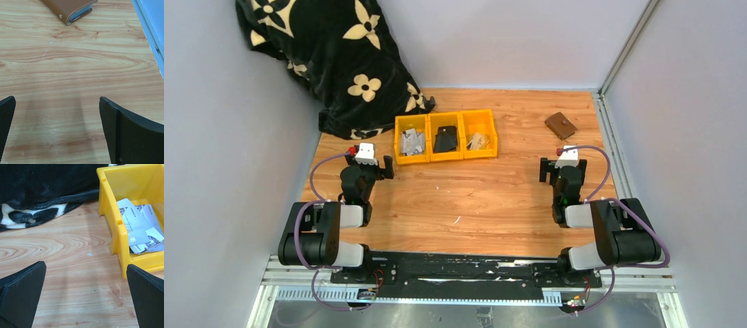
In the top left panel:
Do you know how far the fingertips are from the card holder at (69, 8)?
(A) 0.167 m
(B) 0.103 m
A
